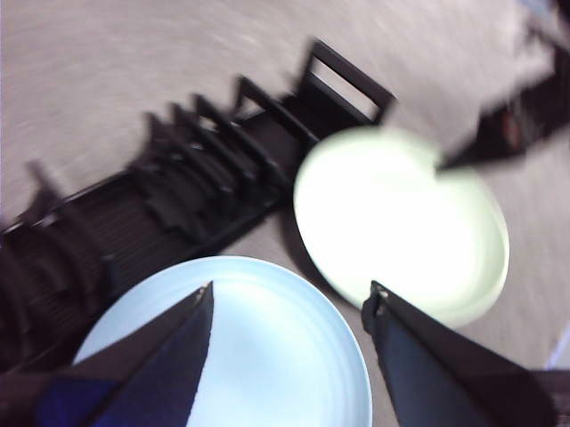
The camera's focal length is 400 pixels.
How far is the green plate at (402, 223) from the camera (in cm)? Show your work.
Physical span ≈ 21.0 cm
Edges: (293, 201), (509, 245)
Span in the image = sqrt((509 - 293)^2 + (245 - 201)^2) = 220 px
Distance from the camera = focal length * physical span / span in the image = 400 * 21.0 / 220 = 38.2 cm
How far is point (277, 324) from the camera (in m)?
0.330
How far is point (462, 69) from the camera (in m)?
0.594
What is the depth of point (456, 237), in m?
0.401
